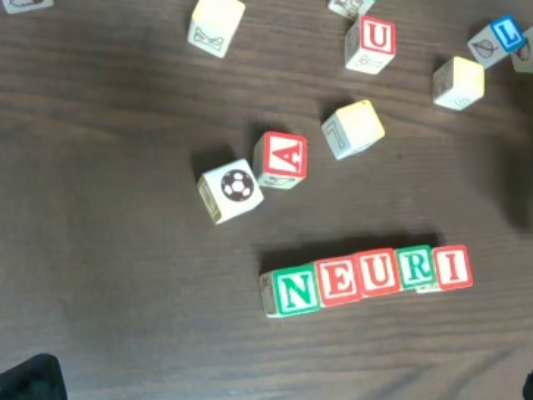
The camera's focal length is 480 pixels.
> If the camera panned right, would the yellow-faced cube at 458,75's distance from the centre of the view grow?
no
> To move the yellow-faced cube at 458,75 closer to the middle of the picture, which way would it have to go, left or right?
left
